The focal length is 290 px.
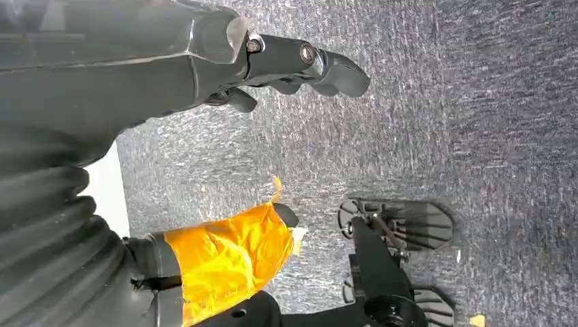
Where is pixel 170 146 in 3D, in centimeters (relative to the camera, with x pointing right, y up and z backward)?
(-45.7, 6.7, -108.2)

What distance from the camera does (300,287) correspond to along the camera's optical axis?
0.810 meters

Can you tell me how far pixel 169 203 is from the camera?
44.35 inches

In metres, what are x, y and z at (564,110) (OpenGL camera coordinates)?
(0.427, 0.087, -0.456)

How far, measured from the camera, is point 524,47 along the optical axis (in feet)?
1.550

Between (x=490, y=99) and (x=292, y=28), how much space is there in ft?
1.520

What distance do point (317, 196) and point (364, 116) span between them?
23.3 cm

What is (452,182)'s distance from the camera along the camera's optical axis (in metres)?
0.560

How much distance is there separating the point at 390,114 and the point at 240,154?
457 millimetres

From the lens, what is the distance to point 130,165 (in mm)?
1275

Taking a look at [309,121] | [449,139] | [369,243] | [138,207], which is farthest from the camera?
[138,207]

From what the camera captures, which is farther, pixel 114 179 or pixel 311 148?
pixel 114 179

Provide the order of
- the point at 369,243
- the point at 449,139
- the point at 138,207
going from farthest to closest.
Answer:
1. the point at 138,207
2. the point at 449,139
3. the point at 369,243

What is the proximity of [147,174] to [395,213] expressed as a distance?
1.009m

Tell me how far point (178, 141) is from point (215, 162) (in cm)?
20.7

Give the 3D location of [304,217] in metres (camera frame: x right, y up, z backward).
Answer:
(0.028, -0.139, -0.773)

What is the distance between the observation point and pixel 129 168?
1.285 metres

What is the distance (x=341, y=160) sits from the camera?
2.262 ft

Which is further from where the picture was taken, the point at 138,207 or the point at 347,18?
the point at 138,207

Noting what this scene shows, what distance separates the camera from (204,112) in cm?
94.9

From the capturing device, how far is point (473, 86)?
0.520 metres

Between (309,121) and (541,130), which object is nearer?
(541,130)

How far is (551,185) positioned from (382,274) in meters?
0.366
